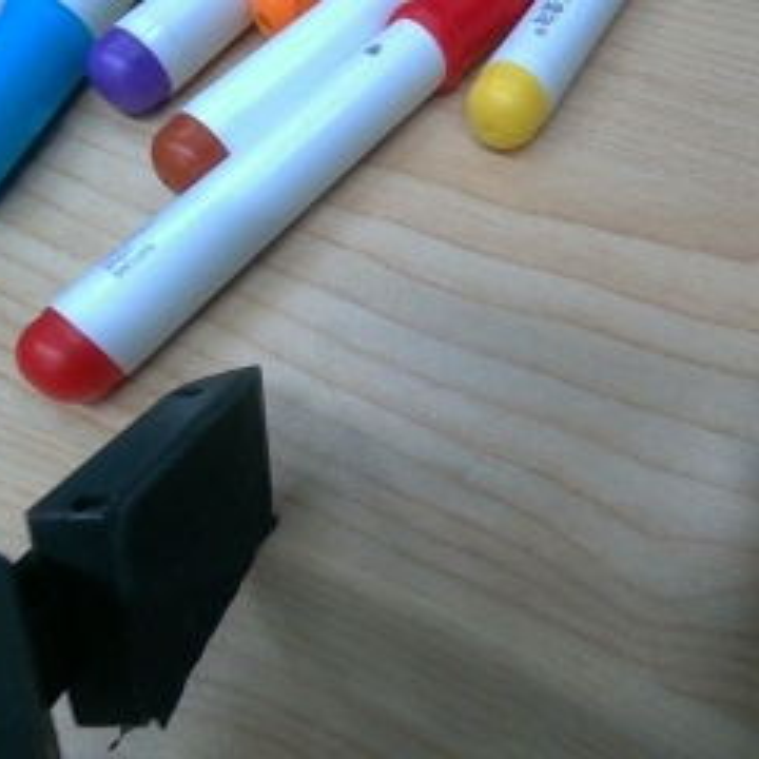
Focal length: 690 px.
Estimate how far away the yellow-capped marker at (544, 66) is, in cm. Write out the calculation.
Actual span ≈ 1.4 cm
Edges: (506, 41), (569, 83)
Span in the image = √((569 - 506)² + (83 - 41)²) = 76 px
Depth = focal length · actual span / span in the image = 690 · 1.4 / 76 = 12.7 cm
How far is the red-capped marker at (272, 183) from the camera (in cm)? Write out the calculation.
Actual span ≈ 1.3 cm
Edges: (245, 152), (299, 214)
Span in the image = √((299 - 245)² + (214 - 152)²) = 82 px
Depth = focal length · actual span / span in the image = 690 · 1.3 / 82 = 10.9 cm
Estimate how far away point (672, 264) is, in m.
0.123
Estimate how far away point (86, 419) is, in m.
0.110
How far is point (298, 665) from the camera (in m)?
0.093
